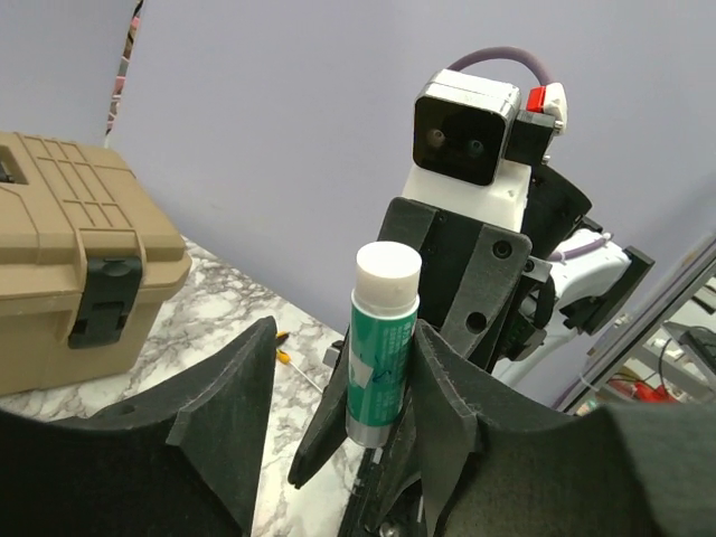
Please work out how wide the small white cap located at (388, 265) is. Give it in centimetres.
1.7 centimetres
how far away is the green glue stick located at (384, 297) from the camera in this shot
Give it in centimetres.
11.9 centimetres
